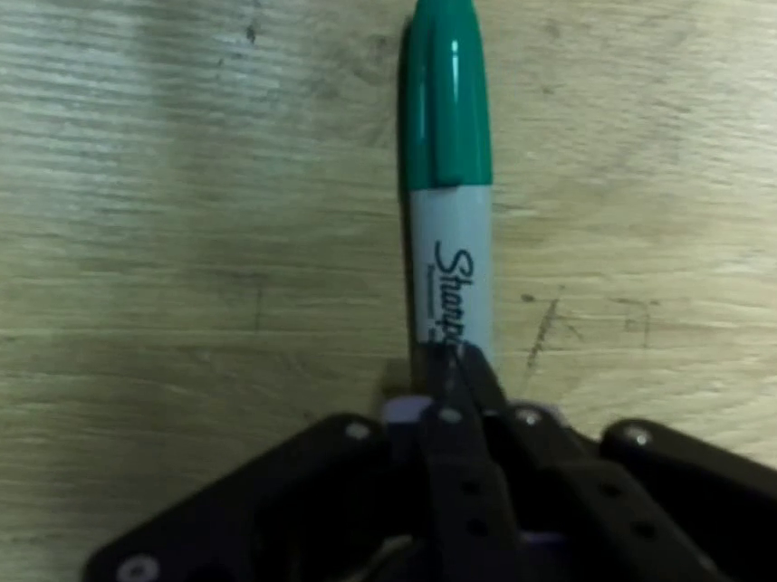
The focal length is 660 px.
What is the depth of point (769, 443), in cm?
22.5
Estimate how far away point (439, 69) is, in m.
0.17
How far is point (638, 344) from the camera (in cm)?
21.0
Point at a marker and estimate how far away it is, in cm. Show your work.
Position in the image: (446, 98)
Edge pixels: (404, 181), (490, 179)
Size in the image = √((490 − 404)² + (181 − 179)²) = 86 px
Actual size ≈ 2.2 cm
Depth = focal length × actual size / size in the image = 660 × 2.2 / 86 = 16.9 cm
